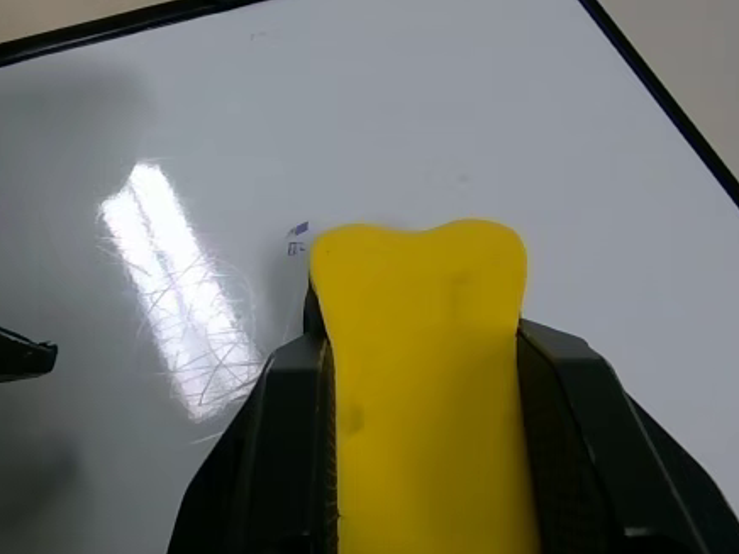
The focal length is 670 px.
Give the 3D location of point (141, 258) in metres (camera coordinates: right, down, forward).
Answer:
(-0.039, -0.003, 0.113)

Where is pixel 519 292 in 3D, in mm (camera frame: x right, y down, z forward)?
(22, 2, 98)

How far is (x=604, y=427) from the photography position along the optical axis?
2.76 inches

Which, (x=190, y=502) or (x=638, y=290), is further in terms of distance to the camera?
(x=638, y=290)

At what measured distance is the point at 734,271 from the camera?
13.1cm

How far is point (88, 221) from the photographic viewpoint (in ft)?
0.369

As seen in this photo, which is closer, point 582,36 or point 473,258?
point 473,258

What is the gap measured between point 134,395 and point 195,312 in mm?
17

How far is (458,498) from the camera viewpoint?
3.26 inches

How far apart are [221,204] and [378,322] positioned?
42 mm

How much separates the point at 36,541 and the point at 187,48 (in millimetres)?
91

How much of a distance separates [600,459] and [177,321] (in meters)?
0.072

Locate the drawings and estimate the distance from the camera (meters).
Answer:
[299, 231], 0.123 meters

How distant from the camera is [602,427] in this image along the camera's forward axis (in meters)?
0.070

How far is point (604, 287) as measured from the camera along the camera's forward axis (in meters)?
0.127

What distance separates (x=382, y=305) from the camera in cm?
9.7

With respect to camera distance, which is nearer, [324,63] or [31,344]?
[31,344]

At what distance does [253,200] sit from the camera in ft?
0.401
